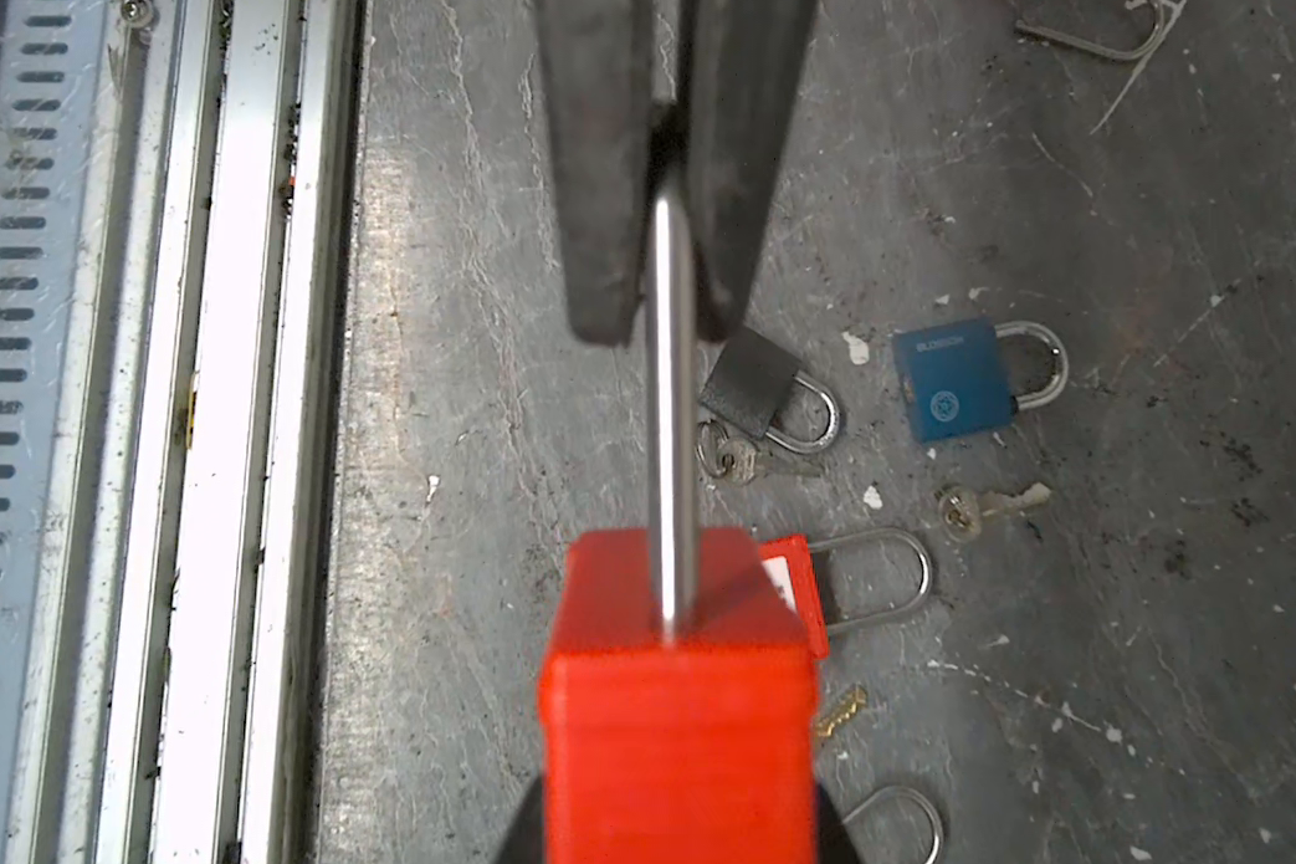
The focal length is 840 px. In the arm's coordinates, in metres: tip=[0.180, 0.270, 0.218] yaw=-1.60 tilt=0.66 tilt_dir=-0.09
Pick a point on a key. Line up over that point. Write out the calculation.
Key: at (964, 507)
Spot straight below the gripper: (666, 819)
Error right in the image ≈ 0.117 m
Error up in the image ≈ 0.033 m
Image right, in the arm's axes = (cos(yaw), sin(yaw)) = (cos(-1.60), sin(-1.60)) = (-0.029, -1.000)
Image up, in the arm's axes = (-sin(yaw), cos(yaw)) = (1.000, -0.029)
Move = error right × image right + error up × image up = 0.117 × (-0.029, -1.000) + 0.033 × (1.000, -0.029) = (0.030, -0.118) m
New position = tip + move = (0.180, 0.270) + (0.030, -0.118) = (0.210, 0.152) m
Distance to move = √(0.030² + (-0.118)²) = 0.122 m
Lined up before moving (within 0.02 m)? 0.122 ≥ 0.02, so no
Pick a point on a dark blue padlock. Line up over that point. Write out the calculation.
Dark blue padlock: at (956, 378)
Spot straight below the gripper: (666, 819)
Error right in the image ≈ 0.113 m
Error up in the image ≈ 0.076 m
Image right, in the arm's axes = (cos(yaw), sin(yaw)) = (cos(-1.60), sin(-1.60)) = (-0.029, -1.000)
Image up, in the arm's axes = (-sin(yaw), cos(yaw)) = (1.000, -0.029)
Move = error right × image right + error up × image up = 0.113 × (-0.029, -1.000) + 0.076 × (1.000, -0.029) = (0.073, -0.115) m
New position = tip + move = (0.180, 0.270) + (0.073, -0.115) = (0.253, 0.155) m
Distance to move = √(0.073² + (-0.115)²) = 0.136 m
Lined up before moving (within 0.02 m)? 0.136 ≥ 0.02, so no
